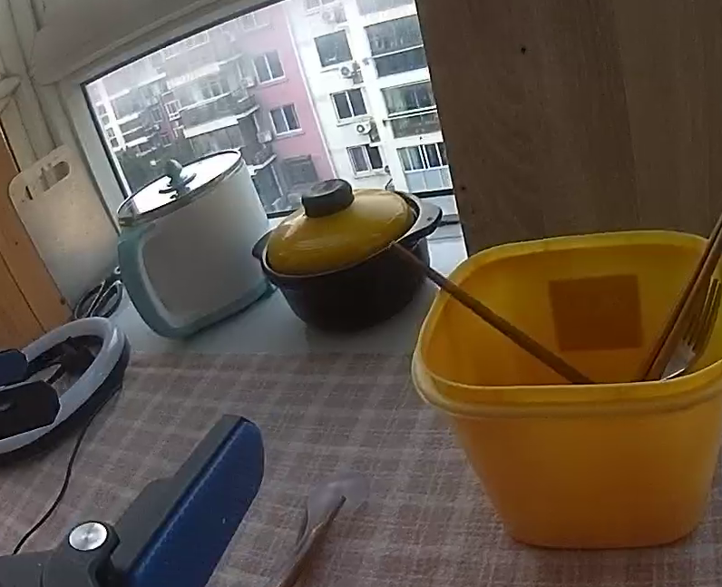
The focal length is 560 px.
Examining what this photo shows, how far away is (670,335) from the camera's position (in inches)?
9.18

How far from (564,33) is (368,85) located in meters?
0.280

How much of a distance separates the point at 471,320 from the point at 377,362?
0.653 feet

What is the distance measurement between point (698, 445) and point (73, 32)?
0.846 meters

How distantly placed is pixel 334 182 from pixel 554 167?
0.679 feet

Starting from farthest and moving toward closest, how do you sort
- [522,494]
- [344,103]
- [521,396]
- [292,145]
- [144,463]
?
[292,145], [344,103], [144,463], [522,494], [521,396]

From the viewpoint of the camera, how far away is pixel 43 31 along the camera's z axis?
68.1 centimetres

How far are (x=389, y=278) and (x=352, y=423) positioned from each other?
139 mm

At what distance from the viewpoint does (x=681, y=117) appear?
0.403 m

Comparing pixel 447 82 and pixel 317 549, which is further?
pixel 447 82

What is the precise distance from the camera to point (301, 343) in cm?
54.5

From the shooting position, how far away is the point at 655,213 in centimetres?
45.3

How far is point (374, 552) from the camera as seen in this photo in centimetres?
31.9

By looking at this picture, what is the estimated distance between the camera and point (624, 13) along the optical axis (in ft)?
1.255

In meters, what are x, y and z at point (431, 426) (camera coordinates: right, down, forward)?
(0.048, 0.096, 0.393)

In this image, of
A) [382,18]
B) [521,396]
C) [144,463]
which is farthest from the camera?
[382,18]

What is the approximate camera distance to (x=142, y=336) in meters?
0.668

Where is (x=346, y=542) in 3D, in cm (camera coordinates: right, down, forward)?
(-1.6, 15.7, 33.3)

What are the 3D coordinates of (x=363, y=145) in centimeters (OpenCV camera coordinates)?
(-0.1, -18.5, 68.9)

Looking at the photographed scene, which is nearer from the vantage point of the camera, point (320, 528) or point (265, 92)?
point (320, 528)

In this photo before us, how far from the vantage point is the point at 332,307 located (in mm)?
510

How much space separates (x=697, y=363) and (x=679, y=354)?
0.011 m

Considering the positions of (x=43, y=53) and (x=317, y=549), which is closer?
(x=317, y=549)
